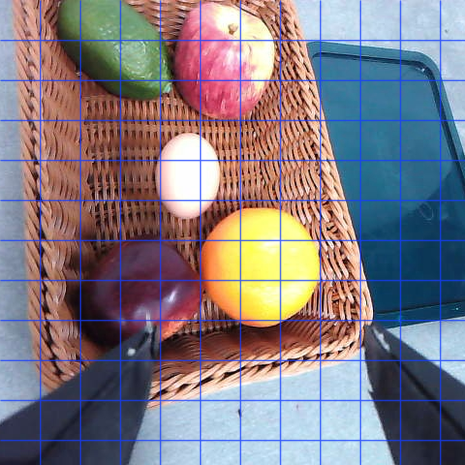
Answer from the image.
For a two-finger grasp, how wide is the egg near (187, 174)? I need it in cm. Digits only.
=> 4.3
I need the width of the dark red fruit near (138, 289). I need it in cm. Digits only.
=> 6.7
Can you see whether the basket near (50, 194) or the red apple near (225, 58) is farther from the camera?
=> red apple
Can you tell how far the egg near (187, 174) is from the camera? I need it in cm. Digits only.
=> 28.9
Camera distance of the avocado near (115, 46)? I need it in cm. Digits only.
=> 28.8
